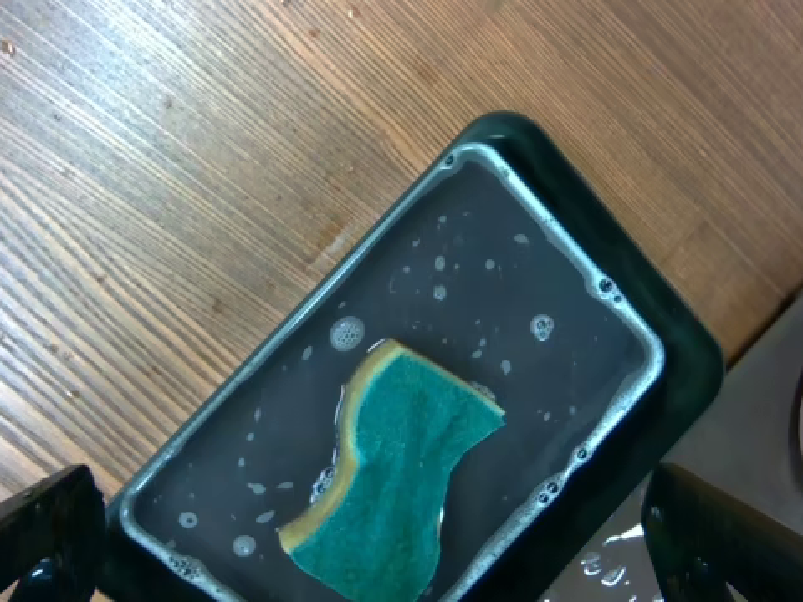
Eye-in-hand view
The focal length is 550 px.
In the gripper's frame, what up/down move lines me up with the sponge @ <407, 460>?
0.106 m down.

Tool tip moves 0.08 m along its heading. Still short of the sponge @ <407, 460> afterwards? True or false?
True.

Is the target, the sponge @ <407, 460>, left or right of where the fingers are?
right

